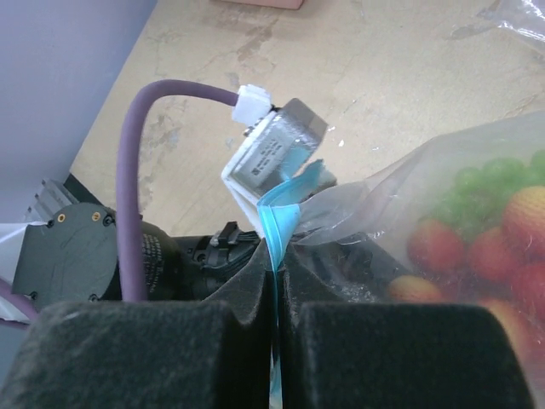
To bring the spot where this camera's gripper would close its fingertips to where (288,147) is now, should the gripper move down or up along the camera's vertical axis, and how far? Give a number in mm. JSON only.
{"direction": "up", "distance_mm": 44}

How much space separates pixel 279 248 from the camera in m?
0.115

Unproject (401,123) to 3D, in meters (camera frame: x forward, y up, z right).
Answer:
(0.320, 0.082, 0.118)

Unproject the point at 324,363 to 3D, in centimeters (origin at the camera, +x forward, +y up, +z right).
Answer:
(3.1, -1.4, 0.4)

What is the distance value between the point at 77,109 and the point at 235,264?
1.890 feet

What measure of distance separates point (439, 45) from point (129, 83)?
1.647 feet

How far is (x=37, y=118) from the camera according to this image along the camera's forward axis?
57.4 centimetres

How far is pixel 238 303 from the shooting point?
7.8cm

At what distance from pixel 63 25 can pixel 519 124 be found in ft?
2.166

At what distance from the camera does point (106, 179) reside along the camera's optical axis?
55.2 cm

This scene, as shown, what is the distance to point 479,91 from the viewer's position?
291 millimetres

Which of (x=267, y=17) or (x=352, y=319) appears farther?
(x=267, y=17)

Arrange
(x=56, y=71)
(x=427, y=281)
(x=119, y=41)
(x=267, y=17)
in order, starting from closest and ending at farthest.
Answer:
(x=427, y=281) < (x=267, y=17) < (x=56, y=71) < (x=119, y=41)

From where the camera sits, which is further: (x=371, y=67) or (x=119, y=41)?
(x=119, y=41)

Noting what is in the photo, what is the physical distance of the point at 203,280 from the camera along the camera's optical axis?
0.203 meters

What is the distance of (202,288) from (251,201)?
0.074 metres

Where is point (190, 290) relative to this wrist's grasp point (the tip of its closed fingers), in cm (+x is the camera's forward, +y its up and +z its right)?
(5.0, -3.3, -5.1)

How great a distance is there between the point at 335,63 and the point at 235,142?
0.497 ft

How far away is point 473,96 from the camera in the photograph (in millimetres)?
293

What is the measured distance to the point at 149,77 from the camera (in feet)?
1.833

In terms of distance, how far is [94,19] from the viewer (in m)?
0.573

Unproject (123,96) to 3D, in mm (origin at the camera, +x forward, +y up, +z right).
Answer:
(587, 199, -274)

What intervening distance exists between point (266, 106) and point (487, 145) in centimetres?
20.2

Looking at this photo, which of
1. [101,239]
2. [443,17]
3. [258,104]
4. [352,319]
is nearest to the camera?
[352,319]

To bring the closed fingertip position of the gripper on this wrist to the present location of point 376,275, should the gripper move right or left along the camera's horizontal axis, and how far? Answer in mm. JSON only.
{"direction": "right", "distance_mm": 69}

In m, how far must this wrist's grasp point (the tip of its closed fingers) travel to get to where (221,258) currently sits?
0.068

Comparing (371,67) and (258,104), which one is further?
(371,67)
